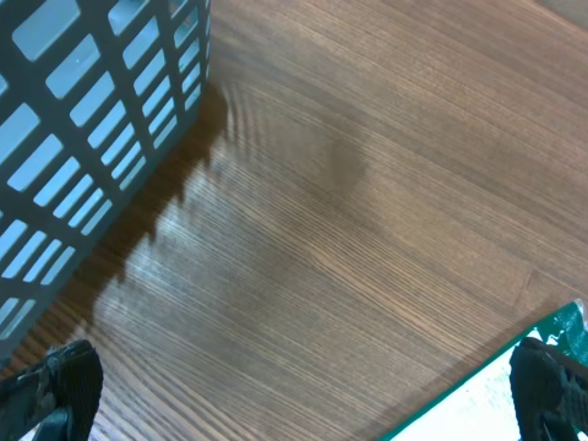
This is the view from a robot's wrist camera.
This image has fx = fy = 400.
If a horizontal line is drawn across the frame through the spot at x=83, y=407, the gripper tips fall above it.
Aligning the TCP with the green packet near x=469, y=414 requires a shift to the right.
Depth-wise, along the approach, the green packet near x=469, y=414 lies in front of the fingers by 12.7 centimeters.
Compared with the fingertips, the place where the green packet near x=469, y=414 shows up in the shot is lower.
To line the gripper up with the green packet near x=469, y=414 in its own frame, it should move 11.8 centimeters to the right and 18.2 centimeters down.
